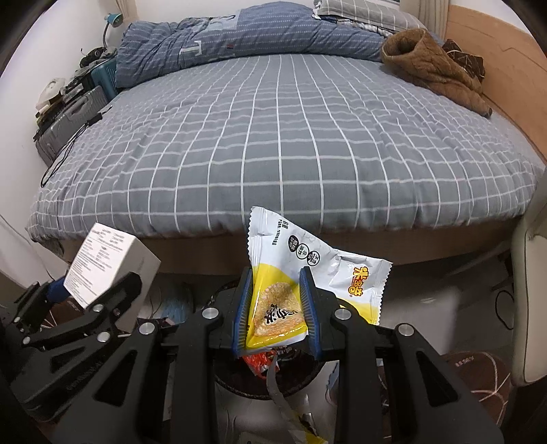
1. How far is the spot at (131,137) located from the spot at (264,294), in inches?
19 in.
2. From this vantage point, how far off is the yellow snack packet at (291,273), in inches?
5 in.
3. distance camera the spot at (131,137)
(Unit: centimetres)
37 cm.
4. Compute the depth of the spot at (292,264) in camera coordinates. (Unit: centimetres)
12 cm.
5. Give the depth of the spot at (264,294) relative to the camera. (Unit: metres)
0.10 m.
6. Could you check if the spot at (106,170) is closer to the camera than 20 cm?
Nope.
